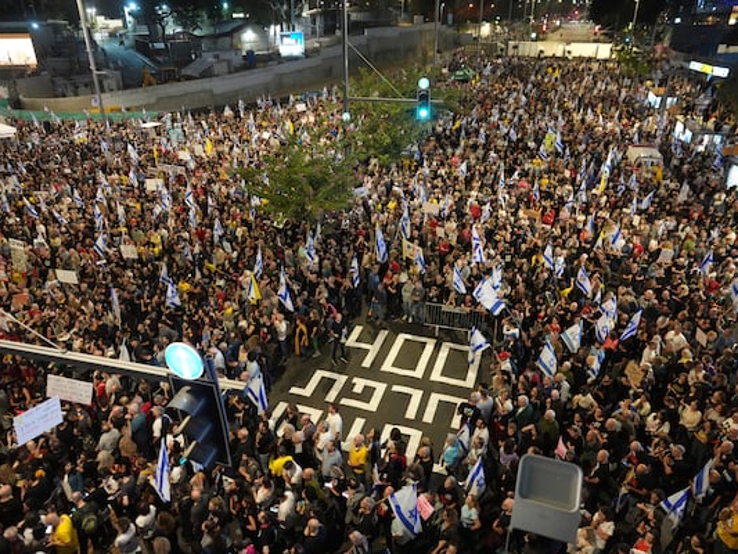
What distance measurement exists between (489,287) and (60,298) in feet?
38.9

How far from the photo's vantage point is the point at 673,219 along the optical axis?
19234 mm

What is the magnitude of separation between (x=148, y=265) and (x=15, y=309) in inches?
151

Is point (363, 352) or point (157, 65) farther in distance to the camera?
point (157, 65)

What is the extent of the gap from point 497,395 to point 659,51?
65160 mm

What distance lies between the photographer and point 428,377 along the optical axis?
14.1 m

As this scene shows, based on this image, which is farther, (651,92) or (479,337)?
(651,92)

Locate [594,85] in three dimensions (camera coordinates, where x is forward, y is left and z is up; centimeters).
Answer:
(4777, -1893, 1610)

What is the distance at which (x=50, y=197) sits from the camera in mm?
22206

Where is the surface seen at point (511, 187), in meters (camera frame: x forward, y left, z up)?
(23.19, -5.83, 3.66)

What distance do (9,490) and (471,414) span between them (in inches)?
318

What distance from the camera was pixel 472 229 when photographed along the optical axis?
57.7 ft

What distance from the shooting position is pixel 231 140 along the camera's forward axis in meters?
30.5

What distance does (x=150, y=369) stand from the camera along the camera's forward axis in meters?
4.85

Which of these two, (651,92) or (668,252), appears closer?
(668,252)

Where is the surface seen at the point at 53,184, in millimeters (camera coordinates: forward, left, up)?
(23838, 13631, 3974)

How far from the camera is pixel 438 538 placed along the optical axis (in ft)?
30.5

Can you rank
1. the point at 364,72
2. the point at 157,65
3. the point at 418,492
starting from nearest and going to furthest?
the point at 418,492 → the point at 364,72 → the point at 157,65

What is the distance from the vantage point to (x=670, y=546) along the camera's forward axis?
29.5ft

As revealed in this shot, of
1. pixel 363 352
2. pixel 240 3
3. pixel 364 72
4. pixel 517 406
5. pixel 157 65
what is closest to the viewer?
pixel 517 406

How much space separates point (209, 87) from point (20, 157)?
2182cm

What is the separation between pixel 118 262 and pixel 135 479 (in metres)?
9.96

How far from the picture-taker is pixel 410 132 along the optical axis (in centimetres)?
2797
